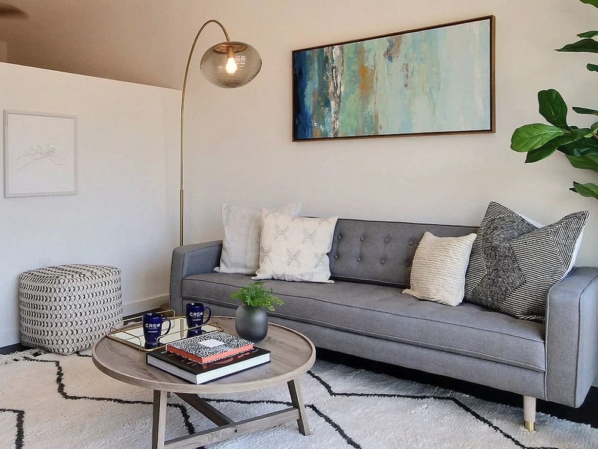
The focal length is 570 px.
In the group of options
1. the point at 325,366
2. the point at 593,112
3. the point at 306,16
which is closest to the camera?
the point at 593,112

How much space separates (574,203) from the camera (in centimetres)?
331

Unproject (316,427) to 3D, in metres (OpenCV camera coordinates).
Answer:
(0.05, 0.86, 2.60)

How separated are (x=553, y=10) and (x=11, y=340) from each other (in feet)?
12.5

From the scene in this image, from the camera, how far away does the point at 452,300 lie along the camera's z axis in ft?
10.2

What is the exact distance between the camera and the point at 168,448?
2.11 meters

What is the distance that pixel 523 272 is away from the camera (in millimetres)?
2909

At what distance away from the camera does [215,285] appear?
3559 millimetres

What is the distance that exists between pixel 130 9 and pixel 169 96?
3.58 ft

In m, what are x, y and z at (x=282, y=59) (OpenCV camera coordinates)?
(-0.14, -1.26, 4.24)

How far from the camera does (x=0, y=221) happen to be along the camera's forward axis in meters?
3.44

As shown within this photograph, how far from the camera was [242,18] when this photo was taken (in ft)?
14.4

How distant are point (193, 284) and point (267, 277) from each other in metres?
0.49

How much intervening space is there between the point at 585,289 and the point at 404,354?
32.5 inches

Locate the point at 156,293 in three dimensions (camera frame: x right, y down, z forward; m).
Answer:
(-1.21, 0.57, 4.69)

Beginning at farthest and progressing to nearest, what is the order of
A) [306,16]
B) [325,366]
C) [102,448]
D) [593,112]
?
[306,16] → [325,366] → [593,112] → [102,448]

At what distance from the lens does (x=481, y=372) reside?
9.11ft

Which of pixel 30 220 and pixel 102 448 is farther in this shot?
pixel 30 220

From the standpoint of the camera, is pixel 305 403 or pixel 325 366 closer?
pixel 305 403

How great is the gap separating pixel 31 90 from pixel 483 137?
2.91 metres

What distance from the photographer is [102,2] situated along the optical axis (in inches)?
201

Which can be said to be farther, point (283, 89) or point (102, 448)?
point (283, 89)

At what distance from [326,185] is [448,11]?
4.53 feet
